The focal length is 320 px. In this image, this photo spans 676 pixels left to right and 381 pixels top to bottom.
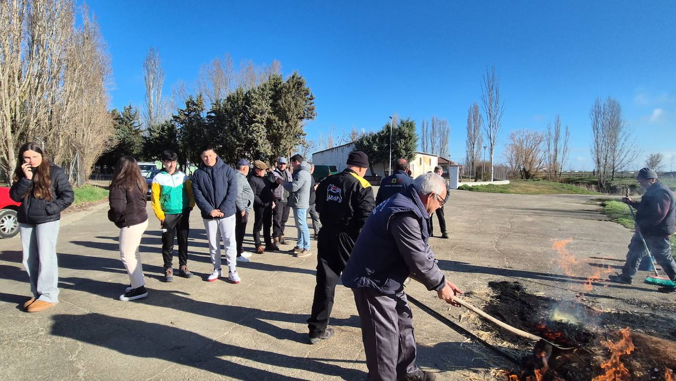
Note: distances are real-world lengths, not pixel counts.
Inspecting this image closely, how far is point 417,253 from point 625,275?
205 inches

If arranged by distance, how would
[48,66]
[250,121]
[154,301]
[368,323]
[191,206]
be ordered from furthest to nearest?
[250,121], [48,66], [191,206], [154,301], [368,323]

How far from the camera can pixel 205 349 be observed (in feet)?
10.1

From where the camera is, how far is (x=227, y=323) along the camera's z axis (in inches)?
142

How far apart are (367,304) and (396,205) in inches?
29.1

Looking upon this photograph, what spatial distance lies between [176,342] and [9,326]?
190 centimetres

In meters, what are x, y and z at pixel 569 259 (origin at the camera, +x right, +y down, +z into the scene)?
(4.71, 1.40, 6.59)

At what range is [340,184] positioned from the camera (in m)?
3.45

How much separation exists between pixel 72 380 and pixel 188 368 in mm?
871

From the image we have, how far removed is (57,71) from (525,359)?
62.3 ft

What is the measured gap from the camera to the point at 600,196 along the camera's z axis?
25000 millimetres

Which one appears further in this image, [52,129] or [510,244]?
[52,129]

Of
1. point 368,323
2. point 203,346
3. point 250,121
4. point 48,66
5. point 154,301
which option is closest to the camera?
point 368,323

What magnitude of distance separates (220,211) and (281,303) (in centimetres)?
154

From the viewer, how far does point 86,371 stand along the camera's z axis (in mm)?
2730

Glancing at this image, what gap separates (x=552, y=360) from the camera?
2.62m

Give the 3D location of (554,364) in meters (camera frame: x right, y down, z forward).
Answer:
(1.74, 1.40, 2.60)

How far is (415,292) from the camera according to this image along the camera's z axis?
4.64 m

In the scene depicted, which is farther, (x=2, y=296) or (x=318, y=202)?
(x=2, y=296)

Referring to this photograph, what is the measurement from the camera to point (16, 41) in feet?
38.3

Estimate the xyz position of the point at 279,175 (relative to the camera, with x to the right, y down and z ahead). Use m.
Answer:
(-1.24, -0.32, 6.87)

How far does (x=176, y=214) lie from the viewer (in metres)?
4.83
